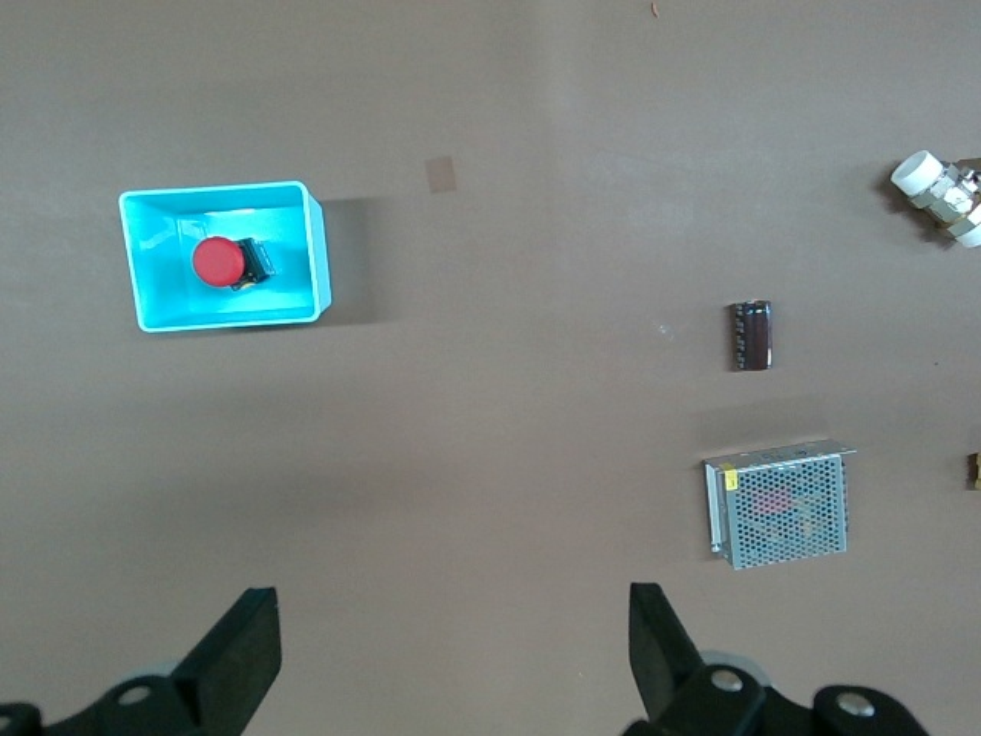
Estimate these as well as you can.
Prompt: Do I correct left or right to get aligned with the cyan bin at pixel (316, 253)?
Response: left

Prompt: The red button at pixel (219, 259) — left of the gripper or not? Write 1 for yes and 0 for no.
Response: 1

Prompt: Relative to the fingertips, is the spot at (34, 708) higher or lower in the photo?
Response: lower

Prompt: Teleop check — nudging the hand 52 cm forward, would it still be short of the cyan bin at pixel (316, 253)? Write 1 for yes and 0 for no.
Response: 0

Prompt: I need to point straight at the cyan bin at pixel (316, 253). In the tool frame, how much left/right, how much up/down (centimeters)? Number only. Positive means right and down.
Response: -13.5, -13.2

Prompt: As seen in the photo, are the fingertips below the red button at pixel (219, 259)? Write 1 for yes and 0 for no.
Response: 1

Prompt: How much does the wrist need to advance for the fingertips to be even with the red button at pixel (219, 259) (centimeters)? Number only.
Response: 30.3

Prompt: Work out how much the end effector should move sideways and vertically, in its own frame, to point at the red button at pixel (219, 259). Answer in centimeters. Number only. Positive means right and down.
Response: -20.2, -12.5

